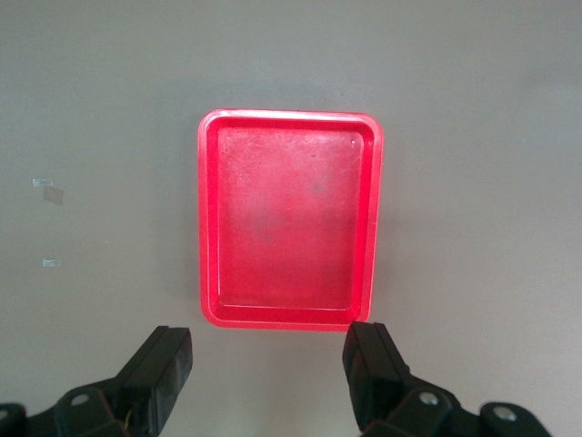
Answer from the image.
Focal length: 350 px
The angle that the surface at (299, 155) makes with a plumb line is 90 degrees.
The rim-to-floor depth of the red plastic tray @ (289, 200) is 2.7 cm.
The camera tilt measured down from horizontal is 79 degrees.
